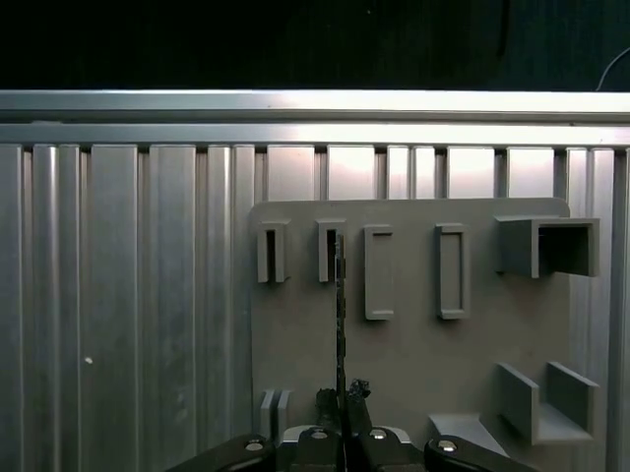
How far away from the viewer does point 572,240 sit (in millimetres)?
226

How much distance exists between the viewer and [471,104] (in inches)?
10.00

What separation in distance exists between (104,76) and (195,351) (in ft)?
3.573

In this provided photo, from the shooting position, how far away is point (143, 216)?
0.851ft

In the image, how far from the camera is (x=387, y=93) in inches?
10.01

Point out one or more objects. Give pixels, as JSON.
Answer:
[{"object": "ram", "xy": [342, 306]}, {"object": "narrow slot holder", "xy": [330, 251]}]

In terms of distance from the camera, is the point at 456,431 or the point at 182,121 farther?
the point at 182,121

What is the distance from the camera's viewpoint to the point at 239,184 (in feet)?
0.844

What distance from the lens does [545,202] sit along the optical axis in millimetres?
251

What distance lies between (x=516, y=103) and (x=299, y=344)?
21.2 centimetres

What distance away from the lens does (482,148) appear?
256 mm

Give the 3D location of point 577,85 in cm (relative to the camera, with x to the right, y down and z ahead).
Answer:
(74.0, -43.9, 108.2)

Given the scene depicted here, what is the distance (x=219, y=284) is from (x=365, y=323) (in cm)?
9.9

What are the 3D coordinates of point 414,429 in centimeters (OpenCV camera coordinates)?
(6.6, 12.3, 25.4)

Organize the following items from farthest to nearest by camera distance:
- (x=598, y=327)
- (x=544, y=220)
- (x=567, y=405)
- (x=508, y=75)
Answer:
(x=508, y=75), (x=598, y=327), (x=567, y=405), (x=544, y=220)

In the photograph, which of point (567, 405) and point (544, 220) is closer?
point (544, 220)

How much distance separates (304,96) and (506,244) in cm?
15.8

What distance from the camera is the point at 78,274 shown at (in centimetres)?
26.0
